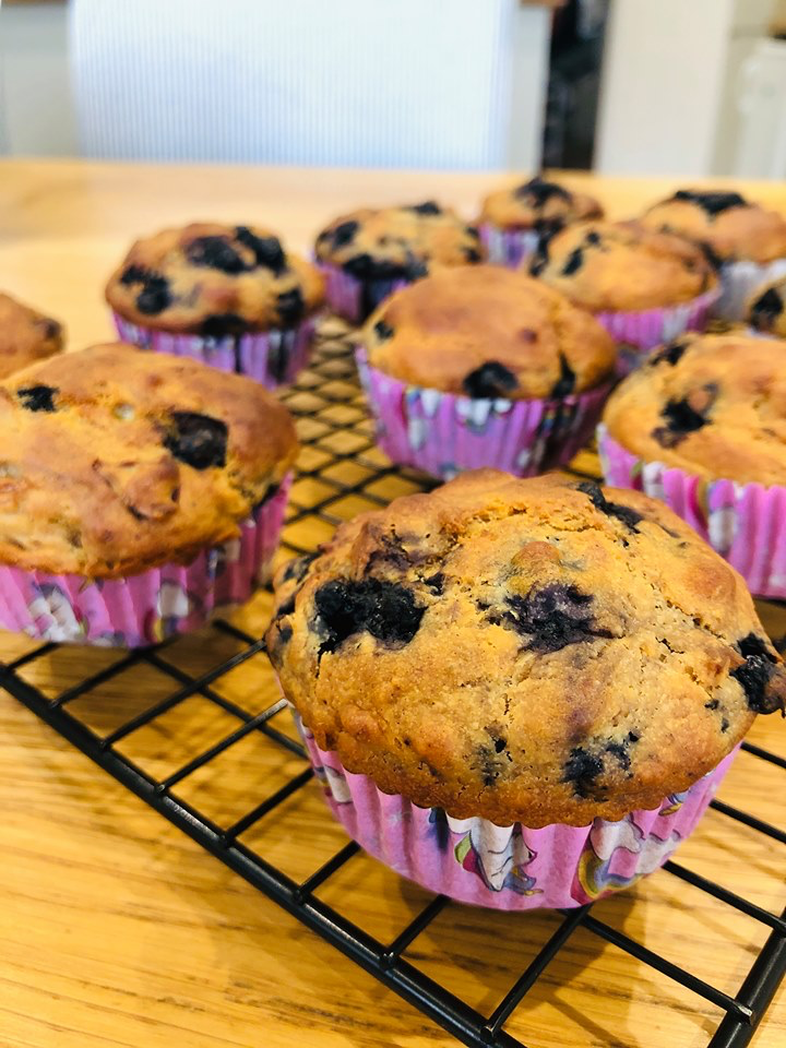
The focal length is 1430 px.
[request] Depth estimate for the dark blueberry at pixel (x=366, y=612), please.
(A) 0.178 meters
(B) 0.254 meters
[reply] (B)
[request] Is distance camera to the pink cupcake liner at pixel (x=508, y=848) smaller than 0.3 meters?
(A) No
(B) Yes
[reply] (B)
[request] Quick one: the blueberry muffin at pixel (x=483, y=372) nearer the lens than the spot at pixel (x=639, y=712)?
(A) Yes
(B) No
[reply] (B)
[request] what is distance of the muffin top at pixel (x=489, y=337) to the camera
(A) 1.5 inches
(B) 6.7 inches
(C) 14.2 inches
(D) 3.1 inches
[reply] (C)
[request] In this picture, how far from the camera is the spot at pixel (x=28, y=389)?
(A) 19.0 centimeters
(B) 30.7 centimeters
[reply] (B)
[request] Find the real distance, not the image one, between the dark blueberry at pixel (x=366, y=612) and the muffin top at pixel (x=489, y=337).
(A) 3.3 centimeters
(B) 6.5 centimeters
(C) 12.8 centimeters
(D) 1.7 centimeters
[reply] (C)
